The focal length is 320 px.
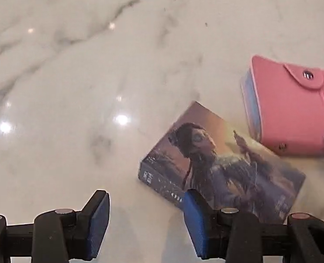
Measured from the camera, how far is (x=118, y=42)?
260mm

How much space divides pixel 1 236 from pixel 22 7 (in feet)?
0.847

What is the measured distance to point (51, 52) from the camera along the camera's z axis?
0.801ft

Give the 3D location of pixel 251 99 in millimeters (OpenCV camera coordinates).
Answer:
(65, -23, 229)

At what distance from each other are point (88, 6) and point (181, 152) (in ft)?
0.606

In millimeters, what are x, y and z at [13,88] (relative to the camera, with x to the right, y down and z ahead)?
(-110, -32, 221)

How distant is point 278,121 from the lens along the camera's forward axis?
20.7 centimetres

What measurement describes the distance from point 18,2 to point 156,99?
0.578 ft

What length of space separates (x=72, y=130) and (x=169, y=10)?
158mm

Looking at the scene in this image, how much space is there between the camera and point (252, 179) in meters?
0.171

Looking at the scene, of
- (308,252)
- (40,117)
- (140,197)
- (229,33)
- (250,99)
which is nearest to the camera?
(308,252)

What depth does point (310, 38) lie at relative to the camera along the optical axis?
0.998ft

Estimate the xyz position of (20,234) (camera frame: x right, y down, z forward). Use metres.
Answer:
(-0.044, 0.033, 0.091)

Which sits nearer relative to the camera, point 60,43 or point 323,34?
point 60,43

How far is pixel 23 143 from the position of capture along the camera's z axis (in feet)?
0.648

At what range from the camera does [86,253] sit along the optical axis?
0.099 m

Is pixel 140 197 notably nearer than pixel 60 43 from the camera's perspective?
Yes

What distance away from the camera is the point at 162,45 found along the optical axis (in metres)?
0.264

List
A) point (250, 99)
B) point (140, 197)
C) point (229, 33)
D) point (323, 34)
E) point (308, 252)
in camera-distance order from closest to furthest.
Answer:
1. point (308, 252)
2. point (140, 197)
3. point (250, 99)
4. point (229, 33)
5. point (323, 34)

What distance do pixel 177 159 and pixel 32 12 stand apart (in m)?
0.203

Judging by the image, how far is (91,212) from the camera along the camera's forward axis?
11.5 centimetres

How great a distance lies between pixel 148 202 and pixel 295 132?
107mm

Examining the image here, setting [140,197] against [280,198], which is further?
[140,197]
